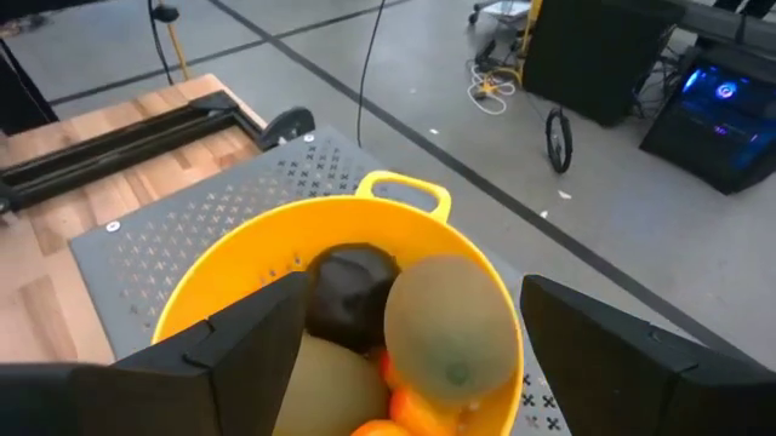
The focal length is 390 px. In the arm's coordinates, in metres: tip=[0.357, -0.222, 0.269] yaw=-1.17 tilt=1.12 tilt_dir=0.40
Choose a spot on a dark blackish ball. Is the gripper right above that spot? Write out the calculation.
Dark blackish ball: pixel (352, 285)
Spot straight below the gripper: (411, 363)
Gap right in the image ≈ -0.025 m
Gap up in the image ≈ 0.045 m
Image right, in the arm's axes = (cos(yaw), sin(yaw)) = (cos(-1.17), sin(-1.17)) = (0.390, -0.921)
Image up, in the arm's axes = (-sin(yaw), cos(yaw)) = (0.921, 0.390)
Move = gap right × image right + gap up × image up = -0.025 × (0.390, -0.921) + 0.045 × (0.921, 0.390) = (0.032, 0.041) m
Goal = tip + move = (0.357, -0.222) + (0.032, 0.041) = (0.389, -0.181) m
Length of the move = √(0.032² + 0.041²) = 0.052 m
Lined up (within 0.02 m)? 0.052 ≥ 0.02, so no
